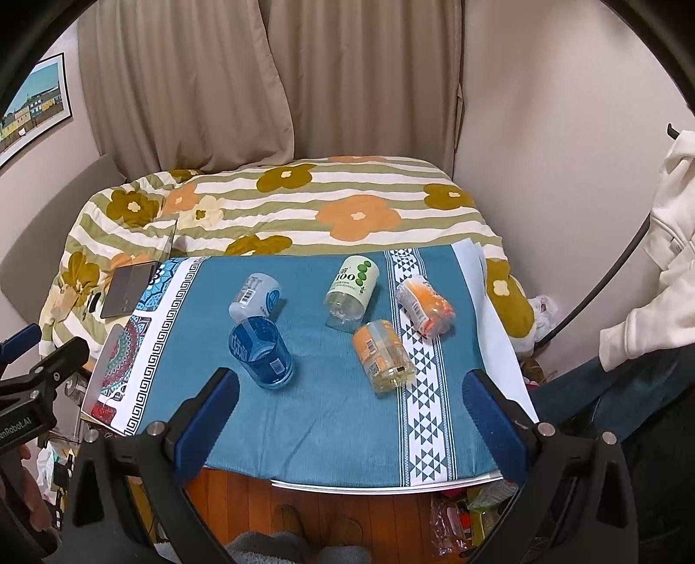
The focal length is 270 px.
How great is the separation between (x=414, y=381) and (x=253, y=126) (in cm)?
144.0

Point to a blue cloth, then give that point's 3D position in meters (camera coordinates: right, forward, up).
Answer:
(330, 391), at (-0.024, 0.343, -0.128)

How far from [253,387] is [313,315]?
0.150 meters

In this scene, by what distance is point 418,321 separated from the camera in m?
0.368

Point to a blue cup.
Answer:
(261, 352)

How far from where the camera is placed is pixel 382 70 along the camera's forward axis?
3.303 feet

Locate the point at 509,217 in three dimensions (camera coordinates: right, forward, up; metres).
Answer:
(0.661, 0.915, 0.322)

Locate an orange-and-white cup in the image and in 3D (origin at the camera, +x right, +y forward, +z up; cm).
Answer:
(424,305), at (10.7, 36.5, -1.4)

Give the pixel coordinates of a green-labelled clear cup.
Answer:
[352,286]

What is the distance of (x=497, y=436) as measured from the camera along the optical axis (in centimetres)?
7.4

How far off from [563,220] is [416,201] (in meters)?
0.564

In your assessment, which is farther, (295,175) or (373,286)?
(295,175)

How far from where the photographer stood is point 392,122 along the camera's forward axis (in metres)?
1.250

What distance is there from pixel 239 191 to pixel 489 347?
1.158 m

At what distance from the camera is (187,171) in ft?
4.280

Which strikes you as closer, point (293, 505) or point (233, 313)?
point (233, 313)

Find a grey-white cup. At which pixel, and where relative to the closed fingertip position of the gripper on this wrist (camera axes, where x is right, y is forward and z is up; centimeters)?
(256, 296), offset (-13.8, 25.2, 3.6)

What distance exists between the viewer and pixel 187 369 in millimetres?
361

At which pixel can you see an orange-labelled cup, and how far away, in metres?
(382, 355), 0.314 metres

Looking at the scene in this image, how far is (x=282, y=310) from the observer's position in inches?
17.10

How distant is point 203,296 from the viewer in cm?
46.0

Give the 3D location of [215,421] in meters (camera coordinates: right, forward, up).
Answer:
(-0.049, 0.082, -0.046)

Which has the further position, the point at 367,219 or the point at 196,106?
the point at 196,106
